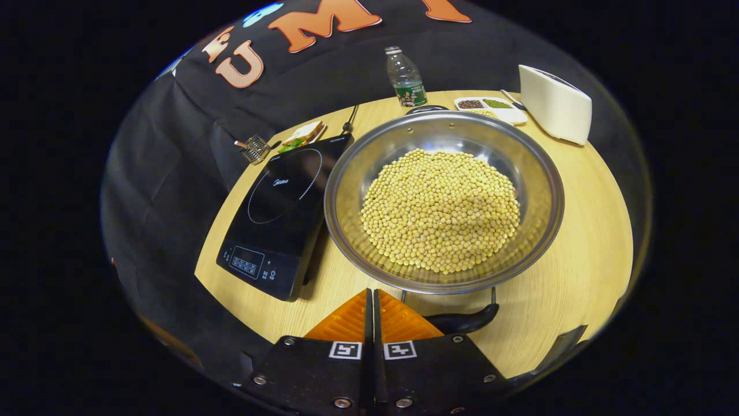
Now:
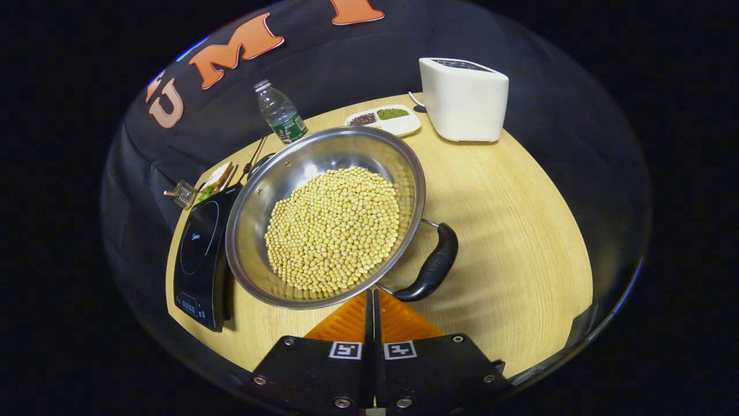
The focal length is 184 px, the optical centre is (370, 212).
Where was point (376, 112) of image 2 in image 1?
[482, 100]
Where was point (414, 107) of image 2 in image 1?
[513, 104]
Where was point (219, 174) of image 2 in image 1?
[307, 130]
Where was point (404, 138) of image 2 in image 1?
[515, 127]
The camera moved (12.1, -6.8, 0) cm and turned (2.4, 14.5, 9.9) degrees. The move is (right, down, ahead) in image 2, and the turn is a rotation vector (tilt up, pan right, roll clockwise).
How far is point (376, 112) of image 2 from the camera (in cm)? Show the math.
Same point in image 1: (482, 100)
Lens distortion: too large to triangulate
Depth ~ 37.6 cm
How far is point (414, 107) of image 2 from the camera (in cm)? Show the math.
Same point in image 1: (513, 104)
Lens distortion: too large to triangulate
Depth ~ 38.1 cm
